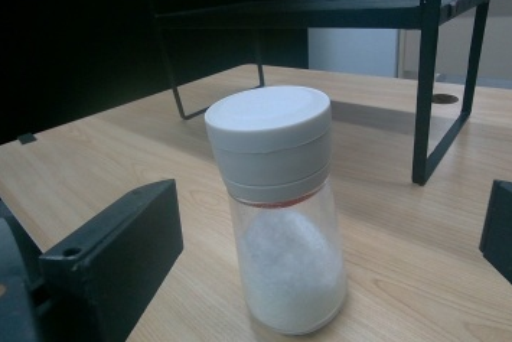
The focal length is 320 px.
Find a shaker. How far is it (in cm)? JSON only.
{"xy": [281, 212], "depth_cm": 14.8}
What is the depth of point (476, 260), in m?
0.23
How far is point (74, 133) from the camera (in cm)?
54.4
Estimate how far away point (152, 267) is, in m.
0.08
